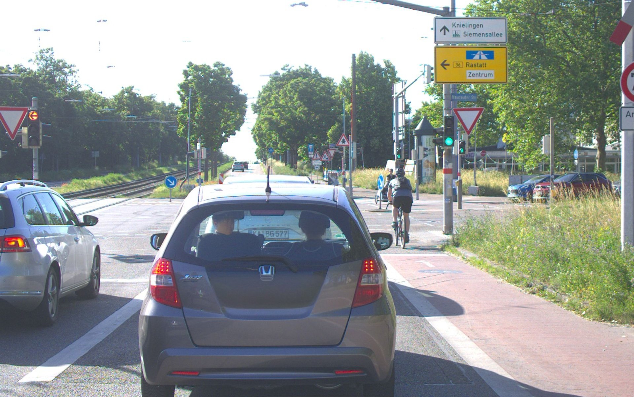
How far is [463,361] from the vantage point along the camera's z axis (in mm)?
9740

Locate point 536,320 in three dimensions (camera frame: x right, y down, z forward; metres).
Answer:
(2.45, 1.39, 12.52)

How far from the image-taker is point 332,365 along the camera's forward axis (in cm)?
687

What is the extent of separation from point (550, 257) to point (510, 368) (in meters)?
6.82

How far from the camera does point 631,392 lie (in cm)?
840

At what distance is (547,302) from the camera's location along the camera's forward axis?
1439cm

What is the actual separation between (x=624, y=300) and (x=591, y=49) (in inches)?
2602

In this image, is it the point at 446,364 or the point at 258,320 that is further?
the point at 446,364

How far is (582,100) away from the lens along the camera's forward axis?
7398 centimetres

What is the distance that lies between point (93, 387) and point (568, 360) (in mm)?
4100

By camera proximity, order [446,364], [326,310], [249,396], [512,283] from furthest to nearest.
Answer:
[512,283] > [446,364] > [249,396] > [326,310]

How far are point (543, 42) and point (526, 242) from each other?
58472 millimetres

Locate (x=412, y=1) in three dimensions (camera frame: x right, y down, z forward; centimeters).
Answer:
(255, -497, 2937)

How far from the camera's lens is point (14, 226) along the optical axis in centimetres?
1083

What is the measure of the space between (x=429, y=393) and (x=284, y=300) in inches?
74.2

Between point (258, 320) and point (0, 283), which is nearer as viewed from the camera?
point (258, 320)

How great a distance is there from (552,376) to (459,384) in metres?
0.91

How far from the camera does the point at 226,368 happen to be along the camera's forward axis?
690 cm

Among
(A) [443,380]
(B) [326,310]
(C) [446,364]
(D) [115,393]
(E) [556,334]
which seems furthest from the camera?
(E) [556,334]

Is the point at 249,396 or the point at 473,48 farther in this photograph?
the point at 473,48

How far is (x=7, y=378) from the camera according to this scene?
8.77m

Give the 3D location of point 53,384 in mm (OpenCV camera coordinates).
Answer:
(-1942, 1397, 8394)

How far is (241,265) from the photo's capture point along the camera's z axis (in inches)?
336
